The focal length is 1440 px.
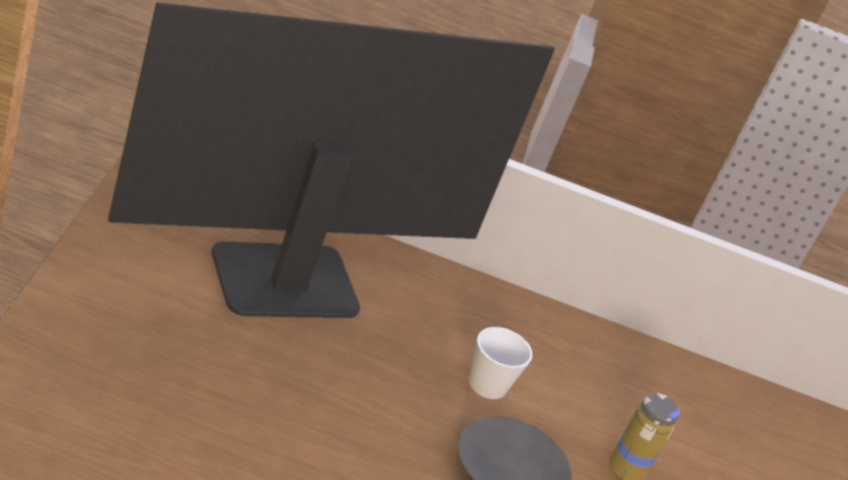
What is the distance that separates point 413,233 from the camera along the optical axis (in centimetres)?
231.4

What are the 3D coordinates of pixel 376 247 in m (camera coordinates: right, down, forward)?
(-0.081, 0.013, 2.449)

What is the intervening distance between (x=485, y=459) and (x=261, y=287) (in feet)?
1.468

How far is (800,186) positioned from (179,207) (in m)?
2.000

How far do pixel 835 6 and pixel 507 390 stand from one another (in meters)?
3.969

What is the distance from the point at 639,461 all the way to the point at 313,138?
2.237 ft

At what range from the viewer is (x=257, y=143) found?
6.891 feet

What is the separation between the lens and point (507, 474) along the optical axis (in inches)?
83.06

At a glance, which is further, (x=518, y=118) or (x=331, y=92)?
(x=518, y=118)

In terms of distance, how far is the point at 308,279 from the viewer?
2.274 m

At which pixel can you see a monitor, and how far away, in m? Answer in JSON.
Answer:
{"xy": [316, 142], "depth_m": 2.130}

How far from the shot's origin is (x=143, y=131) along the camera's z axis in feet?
6.648

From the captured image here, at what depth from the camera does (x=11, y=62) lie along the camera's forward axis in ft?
7.690

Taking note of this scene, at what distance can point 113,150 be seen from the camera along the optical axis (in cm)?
354.9

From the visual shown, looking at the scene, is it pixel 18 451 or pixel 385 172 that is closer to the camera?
pixel 18 451

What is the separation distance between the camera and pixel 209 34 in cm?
195.4

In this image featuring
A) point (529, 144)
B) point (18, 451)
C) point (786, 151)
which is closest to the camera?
point (18, 451)

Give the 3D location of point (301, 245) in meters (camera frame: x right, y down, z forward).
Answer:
(-0.189, 0.008, 2.222)
